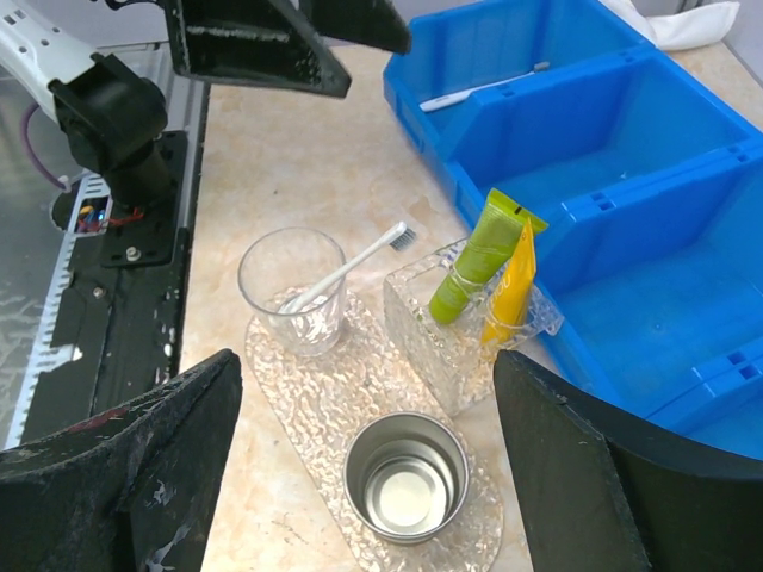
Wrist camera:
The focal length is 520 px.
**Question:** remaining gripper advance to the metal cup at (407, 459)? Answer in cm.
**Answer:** Roughly 6.1 centimeters.

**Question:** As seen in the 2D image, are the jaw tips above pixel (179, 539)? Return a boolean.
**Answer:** True.

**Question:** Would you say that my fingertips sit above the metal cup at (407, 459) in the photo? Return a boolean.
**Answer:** True.

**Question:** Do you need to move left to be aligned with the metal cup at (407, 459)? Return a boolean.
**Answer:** False

